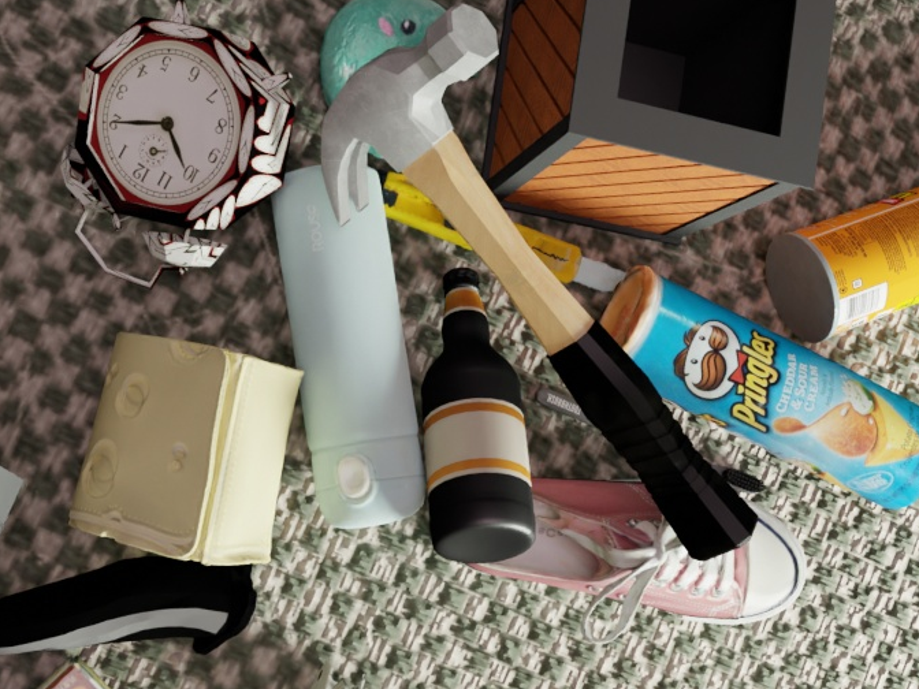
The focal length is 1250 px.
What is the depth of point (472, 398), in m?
0.708
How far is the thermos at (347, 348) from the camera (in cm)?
73.2
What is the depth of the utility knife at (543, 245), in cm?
79.3
